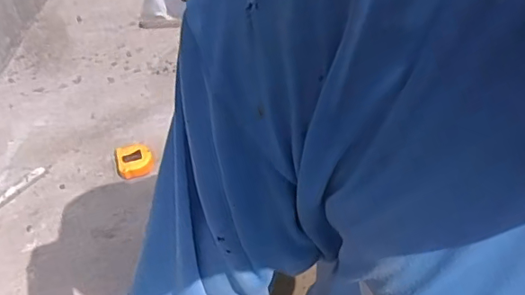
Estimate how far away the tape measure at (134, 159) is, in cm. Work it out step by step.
Edge pixels: (114, 161), (154, 161)
Real span ≈ 7.0 cm
Span in the image = 154 - 114 = 40 px
Focal length ≈ 500 px
Depth = focal length * real span / span in the image = 500 * 7.0 / 40 = 87.5 cm
